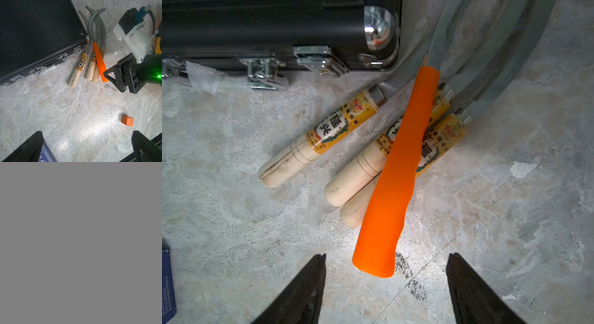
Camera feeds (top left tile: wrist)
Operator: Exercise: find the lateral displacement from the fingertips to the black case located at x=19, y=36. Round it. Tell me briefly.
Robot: My estimate is 7 inches left.
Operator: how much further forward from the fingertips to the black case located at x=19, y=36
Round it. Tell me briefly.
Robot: Around 8 inches forward.
